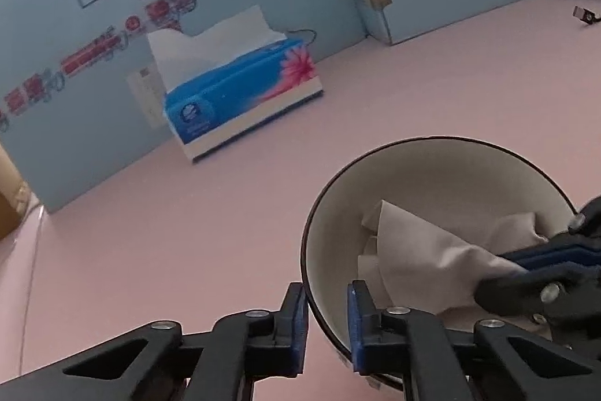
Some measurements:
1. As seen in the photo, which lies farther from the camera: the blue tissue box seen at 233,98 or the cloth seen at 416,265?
the blue tissue box
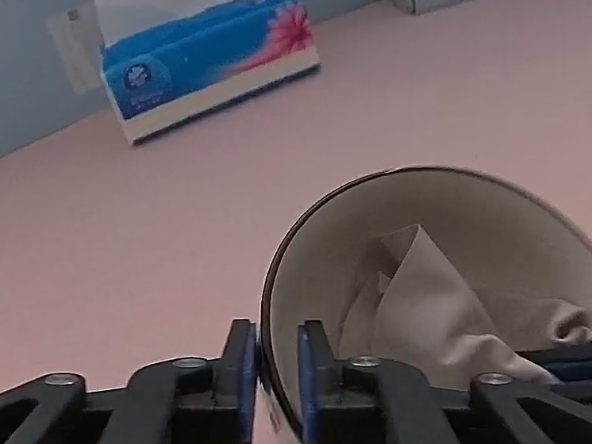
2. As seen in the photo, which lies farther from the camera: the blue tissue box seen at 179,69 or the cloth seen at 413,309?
the blue tissue box
